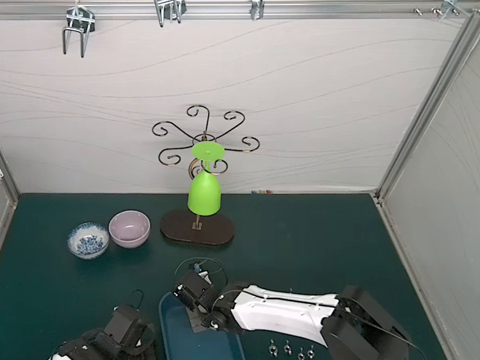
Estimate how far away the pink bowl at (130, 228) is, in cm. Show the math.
True size: about 11.9 cm
Edges: (109, 228), (152, 228)
Size in the image = 152 - 109 = 43 px
Focal length: about 390 px
Distance = focal length * true size / size in the image = 390 * 11.9 / 43 = 107.9 cm
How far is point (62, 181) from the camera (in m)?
1.233
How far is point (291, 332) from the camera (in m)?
0.591
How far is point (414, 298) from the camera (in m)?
1.007
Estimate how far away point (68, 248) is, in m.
1.046
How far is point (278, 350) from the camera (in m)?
0.904
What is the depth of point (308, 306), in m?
0.562
